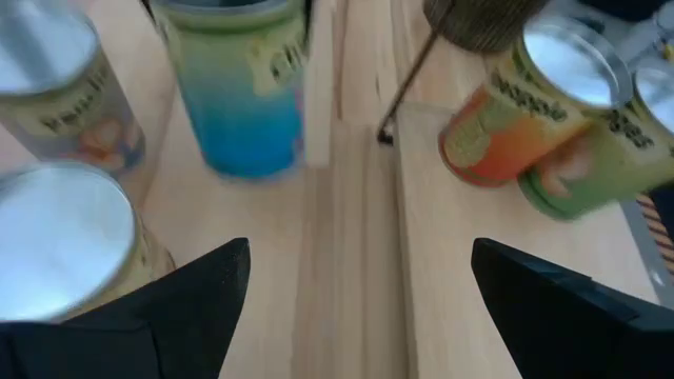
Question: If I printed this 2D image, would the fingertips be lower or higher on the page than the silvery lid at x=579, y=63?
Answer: lower

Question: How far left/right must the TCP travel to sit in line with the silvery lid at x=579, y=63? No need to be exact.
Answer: right: 13 centimeters

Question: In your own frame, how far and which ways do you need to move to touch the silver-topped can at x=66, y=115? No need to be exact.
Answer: left: 16 centimeters; up: 3 centimeters; forward: 9 centimeters

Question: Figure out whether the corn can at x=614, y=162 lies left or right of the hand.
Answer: right

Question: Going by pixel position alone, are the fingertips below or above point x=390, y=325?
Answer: above

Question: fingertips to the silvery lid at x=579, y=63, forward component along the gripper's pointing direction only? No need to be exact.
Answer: 11 centimeters

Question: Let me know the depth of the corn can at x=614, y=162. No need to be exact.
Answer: 21 centimeters

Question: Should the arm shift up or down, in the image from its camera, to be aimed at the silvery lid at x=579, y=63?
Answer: up

